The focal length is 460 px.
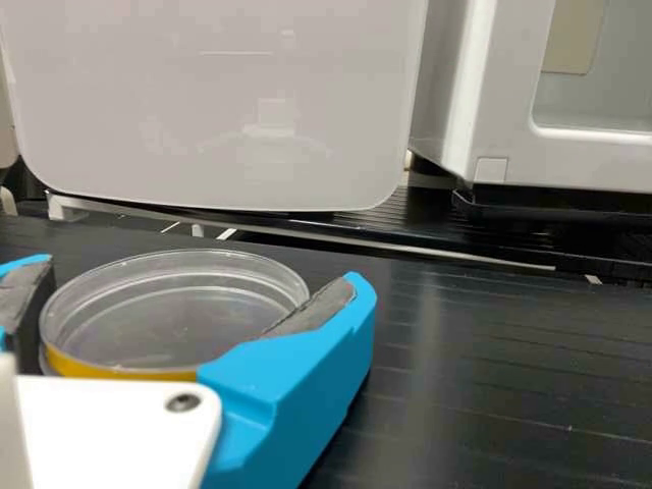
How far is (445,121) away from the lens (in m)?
0.333

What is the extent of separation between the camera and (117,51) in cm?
31.4

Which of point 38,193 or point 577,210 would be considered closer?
point 577,210

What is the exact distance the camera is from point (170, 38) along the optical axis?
30.5cm

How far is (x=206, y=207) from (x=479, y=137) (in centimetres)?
19.9

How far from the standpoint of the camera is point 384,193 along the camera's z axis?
1.114 ft

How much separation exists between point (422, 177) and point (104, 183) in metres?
0.274

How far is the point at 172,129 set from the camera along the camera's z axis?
0.329 meters

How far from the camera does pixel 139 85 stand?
0.321 meters

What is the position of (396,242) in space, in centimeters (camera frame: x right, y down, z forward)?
(5.3, -0.1, 34.0)

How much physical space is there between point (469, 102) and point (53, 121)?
295 millimetres

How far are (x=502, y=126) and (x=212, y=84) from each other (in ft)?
0.631

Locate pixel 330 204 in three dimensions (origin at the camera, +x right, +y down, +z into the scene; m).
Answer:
(0.004, -0.030, 0.342)

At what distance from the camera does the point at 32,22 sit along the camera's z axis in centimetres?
31.2

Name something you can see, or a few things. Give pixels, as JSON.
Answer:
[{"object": "dish", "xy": [174, 317]}]

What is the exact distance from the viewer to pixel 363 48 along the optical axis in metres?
0.294

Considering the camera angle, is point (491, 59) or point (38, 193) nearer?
point (491, 59)
